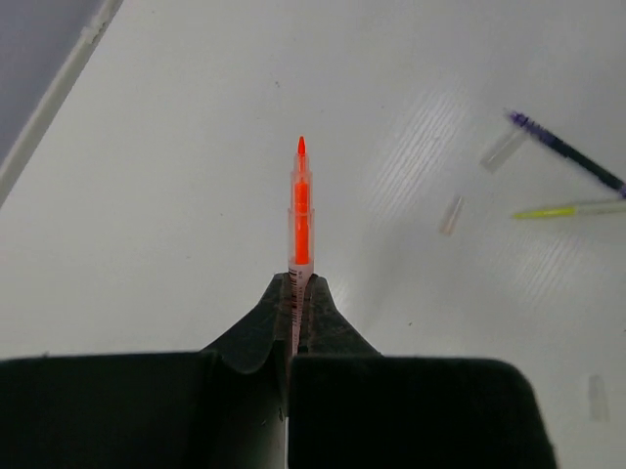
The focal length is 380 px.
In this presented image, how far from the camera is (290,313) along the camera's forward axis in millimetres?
104

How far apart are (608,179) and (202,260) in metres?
0.35

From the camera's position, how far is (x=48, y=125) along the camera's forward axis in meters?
0.40

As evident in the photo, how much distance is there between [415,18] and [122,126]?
298mm

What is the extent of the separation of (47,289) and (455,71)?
443 millimetres

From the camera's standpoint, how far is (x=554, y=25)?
32.4 centimetres

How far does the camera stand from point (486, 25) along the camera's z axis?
1.089 ft

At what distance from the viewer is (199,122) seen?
0.37m

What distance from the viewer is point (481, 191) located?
0.33m

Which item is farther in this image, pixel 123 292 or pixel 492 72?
pixel 123 292

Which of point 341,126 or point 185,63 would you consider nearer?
point 341,126

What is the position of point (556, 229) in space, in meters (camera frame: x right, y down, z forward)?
(0.199, -0.009, 0.315)

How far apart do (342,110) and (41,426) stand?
0.35 metres

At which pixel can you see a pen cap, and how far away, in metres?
(450, 214), 0.328 metres

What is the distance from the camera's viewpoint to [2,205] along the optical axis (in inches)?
15.63

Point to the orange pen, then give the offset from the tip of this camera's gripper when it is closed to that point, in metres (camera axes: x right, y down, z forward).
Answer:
(301, 209), offset (0.001, -0.028, -0.007)

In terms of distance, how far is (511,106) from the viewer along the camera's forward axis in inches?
12.81

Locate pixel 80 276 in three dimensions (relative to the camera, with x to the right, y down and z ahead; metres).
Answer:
(-0.234, 0.036, 0.377)
